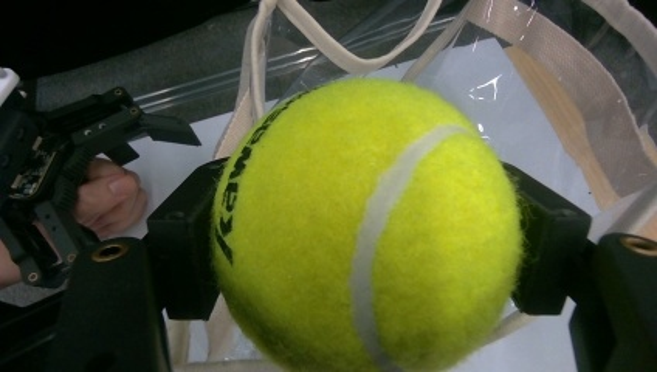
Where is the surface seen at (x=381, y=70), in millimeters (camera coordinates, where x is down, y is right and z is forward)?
(-131, 62, 383)

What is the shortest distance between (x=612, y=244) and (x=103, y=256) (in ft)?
0.341

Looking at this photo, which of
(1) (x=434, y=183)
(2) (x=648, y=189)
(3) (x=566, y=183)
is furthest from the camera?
(3) (x=566, y=183)

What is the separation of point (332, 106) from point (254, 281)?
0.126 feet

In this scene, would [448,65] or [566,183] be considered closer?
[566,183]

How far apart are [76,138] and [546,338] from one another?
0.401 metres

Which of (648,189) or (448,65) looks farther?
(448,65)

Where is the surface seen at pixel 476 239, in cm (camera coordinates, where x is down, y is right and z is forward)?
(1.0, 2.8, 6.3)

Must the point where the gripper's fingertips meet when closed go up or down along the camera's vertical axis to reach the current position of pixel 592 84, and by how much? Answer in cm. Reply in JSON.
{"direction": "up", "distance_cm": 6.9}

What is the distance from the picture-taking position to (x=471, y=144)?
0.225 ft

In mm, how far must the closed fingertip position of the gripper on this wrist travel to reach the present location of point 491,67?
345

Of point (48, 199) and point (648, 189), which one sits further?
point (48, 199)

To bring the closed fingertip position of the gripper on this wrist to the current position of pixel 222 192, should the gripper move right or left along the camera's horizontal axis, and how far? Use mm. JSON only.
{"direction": "left", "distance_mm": 32}

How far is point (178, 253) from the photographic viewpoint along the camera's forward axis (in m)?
0.073

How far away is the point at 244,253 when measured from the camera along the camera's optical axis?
0.219ft

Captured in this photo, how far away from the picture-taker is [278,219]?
6.2 centimetres

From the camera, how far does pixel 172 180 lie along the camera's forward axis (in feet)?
1.146

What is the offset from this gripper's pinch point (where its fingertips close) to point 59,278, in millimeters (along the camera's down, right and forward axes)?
(51, -174, 94)

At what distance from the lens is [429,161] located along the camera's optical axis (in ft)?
0.200

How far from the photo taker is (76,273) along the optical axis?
63 millimetres

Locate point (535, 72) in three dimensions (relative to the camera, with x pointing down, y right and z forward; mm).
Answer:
(-127, 232, 375)

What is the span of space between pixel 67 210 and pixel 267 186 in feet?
0.745

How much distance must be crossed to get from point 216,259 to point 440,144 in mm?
53

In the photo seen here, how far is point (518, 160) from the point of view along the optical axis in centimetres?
33.6

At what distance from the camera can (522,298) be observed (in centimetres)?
8.0

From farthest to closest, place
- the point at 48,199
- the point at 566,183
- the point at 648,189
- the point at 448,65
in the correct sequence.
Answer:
the point at 448,65
the point at 566,183
the point at 48,199
the point at 648,189

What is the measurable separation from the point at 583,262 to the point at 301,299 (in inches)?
2.41
